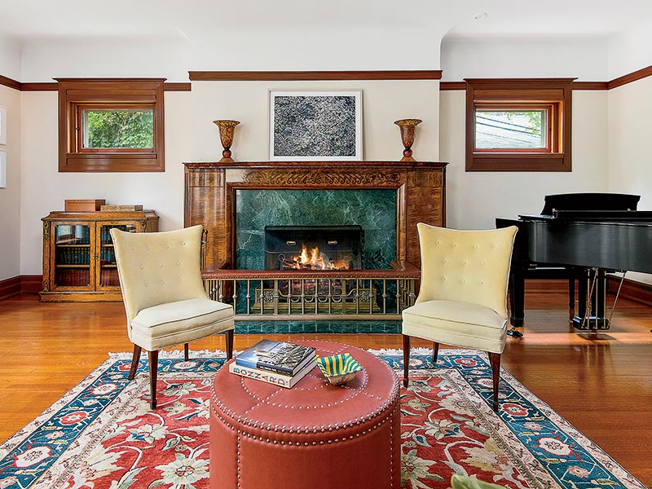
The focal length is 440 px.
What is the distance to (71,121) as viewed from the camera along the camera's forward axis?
5296mm

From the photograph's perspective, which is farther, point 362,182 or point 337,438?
point 362,182

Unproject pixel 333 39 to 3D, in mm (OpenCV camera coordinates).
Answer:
(82, -2280, 4905)

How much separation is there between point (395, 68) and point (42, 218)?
4316mm

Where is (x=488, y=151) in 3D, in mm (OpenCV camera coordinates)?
(1989, -1135, 5481)

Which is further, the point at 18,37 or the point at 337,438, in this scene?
the point at 18,37

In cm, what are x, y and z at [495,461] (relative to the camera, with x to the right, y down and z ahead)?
(74, 95, 196)

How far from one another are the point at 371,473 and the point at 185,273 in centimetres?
198

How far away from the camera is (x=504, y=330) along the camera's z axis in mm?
2526

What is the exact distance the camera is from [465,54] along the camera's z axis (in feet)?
17.5

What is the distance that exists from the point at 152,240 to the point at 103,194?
9.56 feet

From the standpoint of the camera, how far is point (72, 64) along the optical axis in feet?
17.1

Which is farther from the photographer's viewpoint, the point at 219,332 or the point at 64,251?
the point at 64,251

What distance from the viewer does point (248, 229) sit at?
196 inches

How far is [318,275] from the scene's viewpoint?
3961 mm

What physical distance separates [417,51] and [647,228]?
10.1ft

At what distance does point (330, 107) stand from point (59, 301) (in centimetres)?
378

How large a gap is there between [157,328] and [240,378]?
87 cm

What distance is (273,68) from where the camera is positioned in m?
4.92

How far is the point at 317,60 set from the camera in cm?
493

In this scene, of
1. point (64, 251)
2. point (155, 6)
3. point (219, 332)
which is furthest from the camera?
point (64, 251)

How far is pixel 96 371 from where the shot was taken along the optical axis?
2.91 metres

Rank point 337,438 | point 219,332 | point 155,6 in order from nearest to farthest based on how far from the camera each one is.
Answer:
point 337,438, point 219,332, point 155,6
